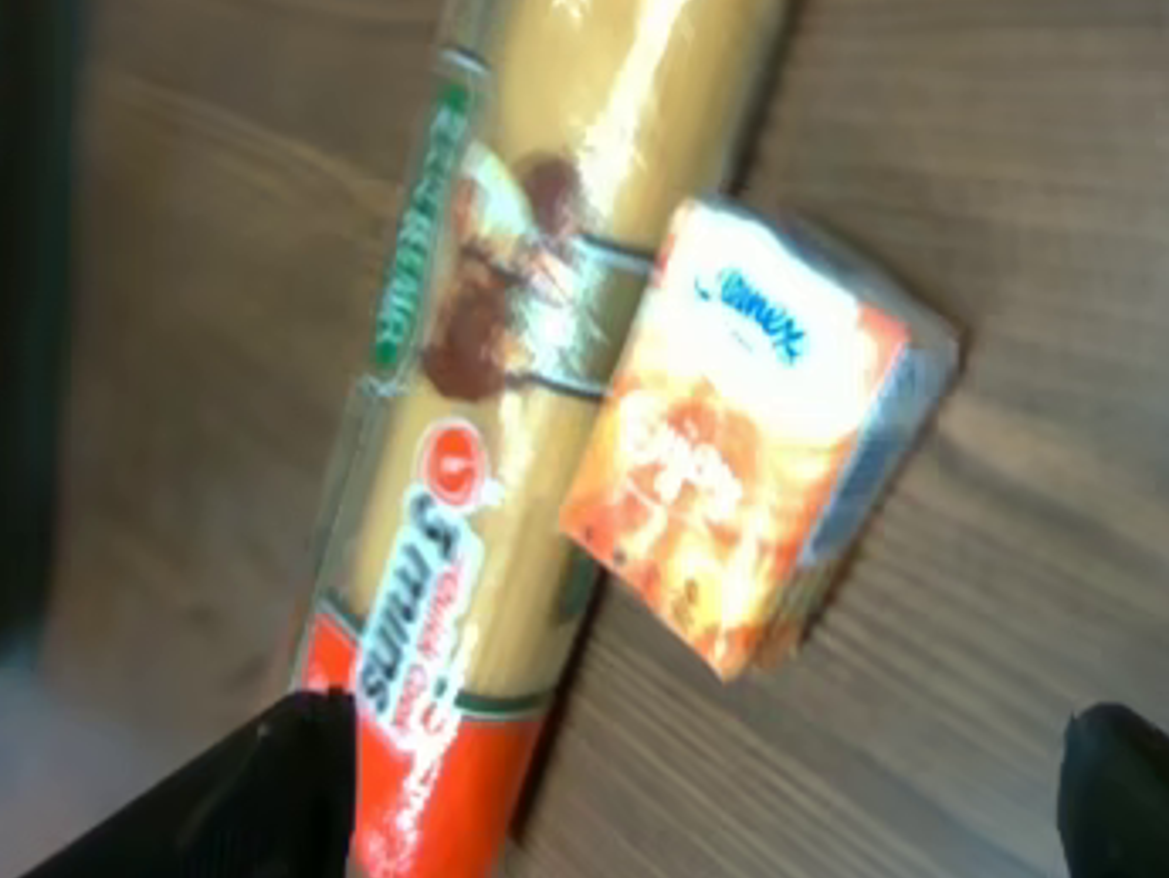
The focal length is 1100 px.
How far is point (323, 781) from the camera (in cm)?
8.9
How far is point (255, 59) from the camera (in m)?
0.358
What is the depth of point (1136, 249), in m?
0.182
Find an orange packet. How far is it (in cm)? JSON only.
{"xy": [784, 371], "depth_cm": 18.7}
